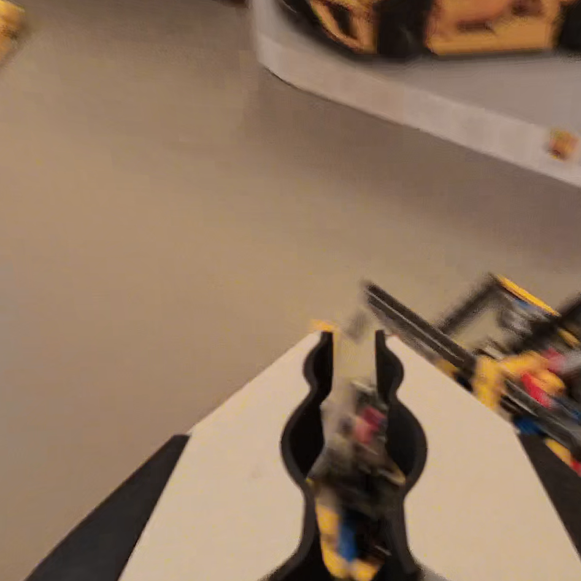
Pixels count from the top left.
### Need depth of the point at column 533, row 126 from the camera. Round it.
Its depth is about 32cm.

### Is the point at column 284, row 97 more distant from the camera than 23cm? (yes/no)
Yes.

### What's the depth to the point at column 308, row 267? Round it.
It's 31cm away.

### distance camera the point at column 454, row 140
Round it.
The point at column 454, row 140 sits about 36cm away.

